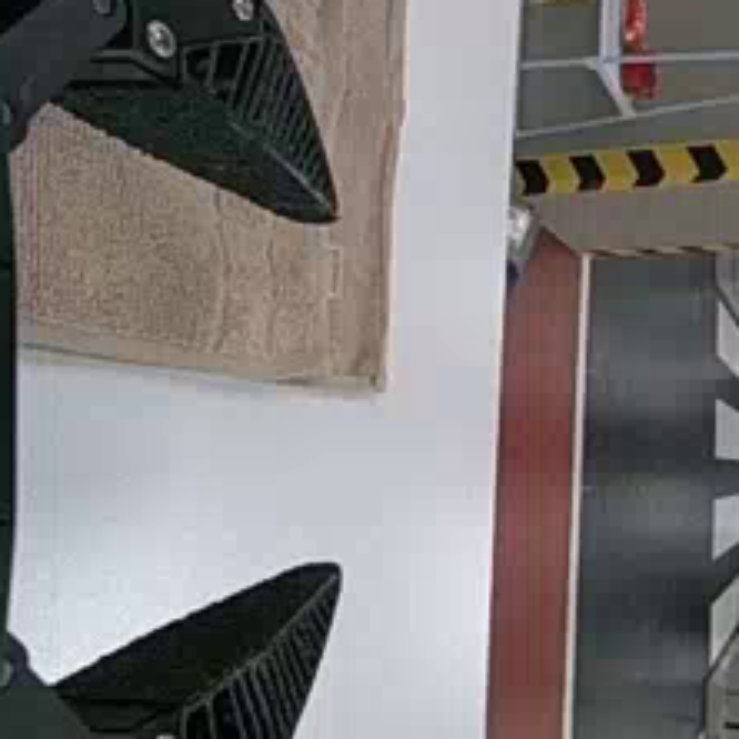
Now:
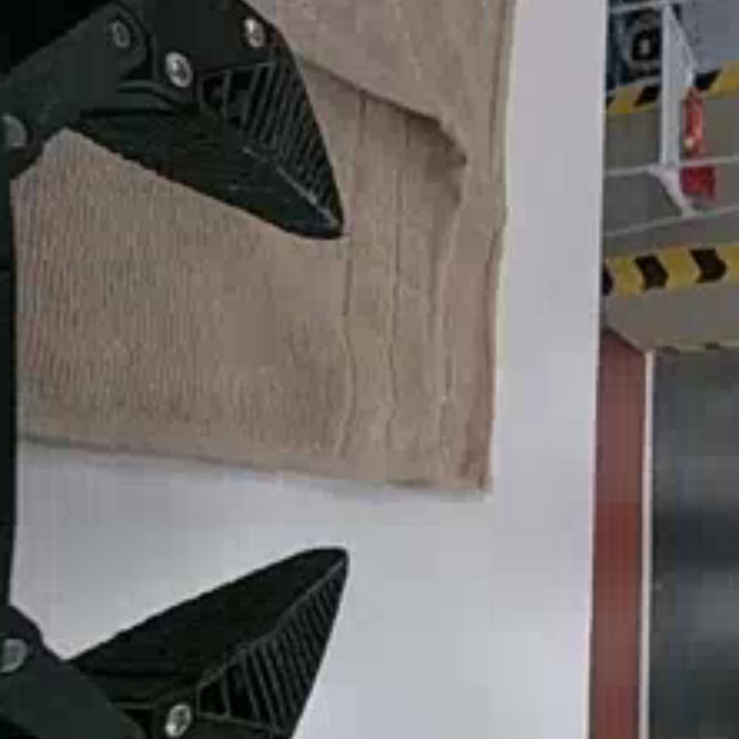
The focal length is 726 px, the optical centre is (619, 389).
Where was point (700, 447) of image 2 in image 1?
[636, 353]
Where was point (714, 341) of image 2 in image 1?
[650, 247]
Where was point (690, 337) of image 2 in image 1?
[627, 242]
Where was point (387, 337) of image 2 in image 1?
[266, 231]
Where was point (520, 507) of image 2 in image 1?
[419, 406]
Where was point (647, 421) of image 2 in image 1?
[582, 325]
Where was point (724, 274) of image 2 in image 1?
[661, 178]
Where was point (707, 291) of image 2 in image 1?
[644, 195]
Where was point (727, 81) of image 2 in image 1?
out of view
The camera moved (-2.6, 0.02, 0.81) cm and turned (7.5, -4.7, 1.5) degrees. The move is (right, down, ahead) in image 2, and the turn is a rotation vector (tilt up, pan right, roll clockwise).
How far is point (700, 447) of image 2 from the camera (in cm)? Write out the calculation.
Same point in image 1: (636, 353)
Lens distortion: small
Without the rotation = (636, 353) rotated by (-7.5, 4.7, -1.5) degrees = (696, 447)
Disparity in x = 696 - 700 = -4 px, too small to triangulate
Depth: about 406.4 cm
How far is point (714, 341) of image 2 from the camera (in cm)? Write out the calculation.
Same point in image 1: (650, 247)
Lens distortion: small
Without the rotation = (650, 247) rotated by (-7.5, 4.7, -1.5) degrees = (707, 342)
Disparity in x = 707 - 714 = -7 px, too small to triangulate
Depth: about 293.4 cm
